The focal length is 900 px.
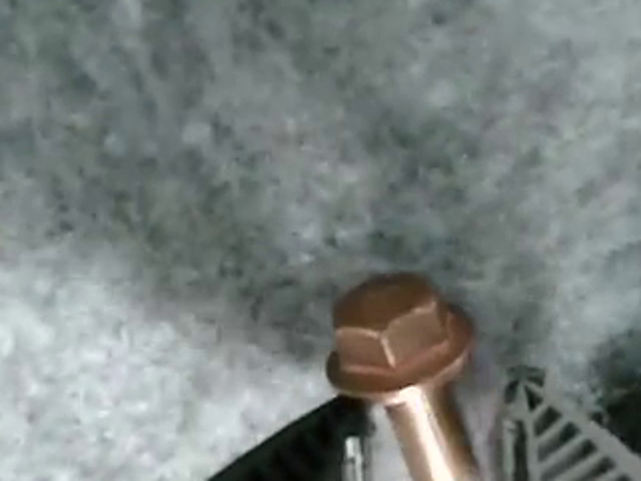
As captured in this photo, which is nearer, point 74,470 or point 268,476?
point 268,476

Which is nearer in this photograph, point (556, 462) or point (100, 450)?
point (556, 462)

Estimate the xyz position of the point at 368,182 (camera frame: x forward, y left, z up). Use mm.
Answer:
(115, -6, 7)

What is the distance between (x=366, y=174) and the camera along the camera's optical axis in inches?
4.54

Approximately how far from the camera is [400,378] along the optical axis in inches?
4.40

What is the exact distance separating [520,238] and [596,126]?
0.017 m

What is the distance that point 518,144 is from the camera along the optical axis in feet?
0.373

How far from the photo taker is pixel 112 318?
12.1cm

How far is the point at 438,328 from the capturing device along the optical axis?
11.3 centimetres

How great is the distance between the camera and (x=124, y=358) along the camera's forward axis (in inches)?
4.84

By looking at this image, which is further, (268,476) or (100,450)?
(100,450)

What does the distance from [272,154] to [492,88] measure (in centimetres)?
2.9

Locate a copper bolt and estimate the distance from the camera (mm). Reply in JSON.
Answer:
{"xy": [400, 338], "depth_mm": 112}

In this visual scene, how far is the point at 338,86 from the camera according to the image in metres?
0.112

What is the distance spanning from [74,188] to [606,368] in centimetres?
7.5

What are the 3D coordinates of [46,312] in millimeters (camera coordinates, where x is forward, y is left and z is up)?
(121, 36, -10)

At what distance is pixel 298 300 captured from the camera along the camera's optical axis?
120mm
